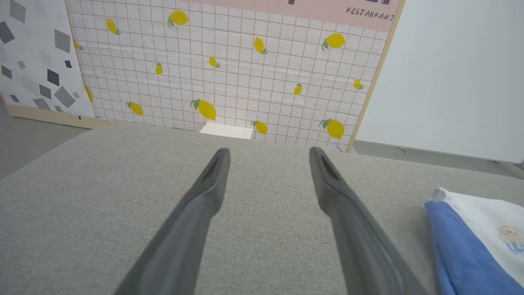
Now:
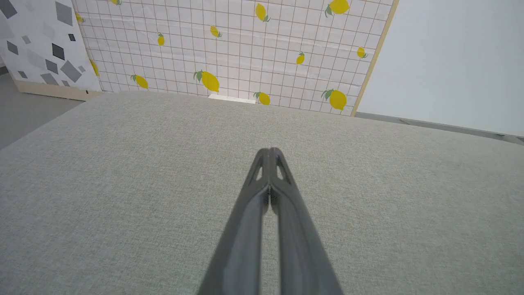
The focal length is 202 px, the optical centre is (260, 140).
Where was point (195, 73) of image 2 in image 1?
[192, 102]
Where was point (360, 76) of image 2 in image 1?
[357, 106]
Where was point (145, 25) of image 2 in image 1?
[144, 54]
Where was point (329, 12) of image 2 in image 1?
[325, 46]
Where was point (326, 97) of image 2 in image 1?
[324, 127]
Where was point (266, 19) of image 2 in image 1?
[264, 51]
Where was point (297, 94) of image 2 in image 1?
[294, 123]
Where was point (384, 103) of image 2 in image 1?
[381, 131]
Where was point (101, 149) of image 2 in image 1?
[84, 201]
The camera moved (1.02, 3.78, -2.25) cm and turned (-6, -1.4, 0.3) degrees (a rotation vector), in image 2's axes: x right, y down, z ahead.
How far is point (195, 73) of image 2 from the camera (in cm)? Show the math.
Same point in image 1: (192, 102)
Lens distortion: small
Without the rotation = (192, 102) rotated by (6, 1.4, -0.3) degrees = (196, 80)
Parallax in y = 80 - 73 = 7 px, too small to triangulate
Depth by eye ≈ 93.2 cm
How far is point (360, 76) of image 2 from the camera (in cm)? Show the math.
Same point in image 1: (357, 106)
Lens distortion: small
Without the rotation = (357, 106) rotated by (6, 1.4, -0.3) degrees = (365, 83)
Parallax in y = 83 - 76 = 7 px, too small to triangulate
Depth by eye ≈ 86.0 cm
